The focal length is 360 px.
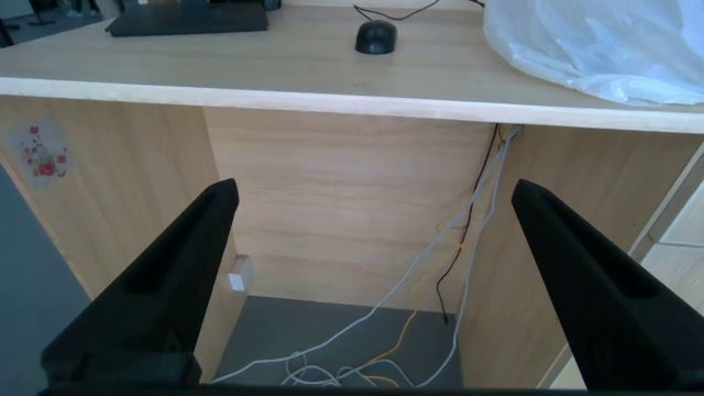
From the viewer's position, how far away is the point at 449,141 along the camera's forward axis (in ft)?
2.69

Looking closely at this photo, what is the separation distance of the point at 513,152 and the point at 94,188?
788 millimetres

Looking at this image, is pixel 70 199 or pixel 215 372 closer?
pixel 70 199

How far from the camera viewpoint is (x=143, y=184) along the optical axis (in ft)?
2.18

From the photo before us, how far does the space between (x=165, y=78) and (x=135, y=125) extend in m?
0.34

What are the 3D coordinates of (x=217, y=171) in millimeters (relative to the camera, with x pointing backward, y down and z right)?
(-931, -98, -336)

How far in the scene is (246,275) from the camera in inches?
44.91

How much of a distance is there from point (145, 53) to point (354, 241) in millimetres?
728

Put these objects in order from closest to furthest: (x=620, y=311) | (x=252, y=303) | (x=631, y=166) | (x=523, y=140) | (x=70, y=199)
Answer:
1. (x=620, y=311)
2. (x=631, y=166)
3. (x=70, y=199)
4. (x=523, y=140)
5. (x=252, y=303)

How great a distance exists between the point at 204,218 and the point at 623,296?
10.8cm

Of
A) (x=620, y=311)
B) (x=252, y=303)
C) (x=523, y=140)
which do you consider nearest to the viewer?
(x=620, y=311)

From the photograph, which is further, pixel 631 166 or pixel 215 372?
pixel 215 372

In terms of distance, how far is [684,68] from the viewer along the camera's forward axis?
284 millimetres

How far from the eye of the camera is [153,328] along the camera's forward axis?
73 mm

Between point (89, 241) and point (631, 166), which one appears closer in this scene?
point (631, 166)

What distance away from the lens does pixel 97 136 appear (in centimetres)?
55.3

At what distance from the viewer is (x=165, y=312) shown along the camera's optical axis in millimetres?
77

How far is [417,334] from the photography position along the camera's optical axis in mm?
1115

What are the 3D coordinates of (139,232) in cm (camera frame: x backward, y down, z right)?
(-67.3, 4.4, -38.9)

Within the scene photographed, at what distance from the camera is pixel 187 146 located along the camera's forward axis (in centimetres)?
78.9

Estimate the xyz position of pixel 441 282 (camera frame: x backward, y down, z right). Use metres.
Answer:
(-1.079, 0.222, 0.288)

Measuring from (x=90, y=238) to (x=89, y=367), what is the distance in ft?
2.03

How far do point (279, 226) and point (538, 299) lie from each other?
2.241 feet
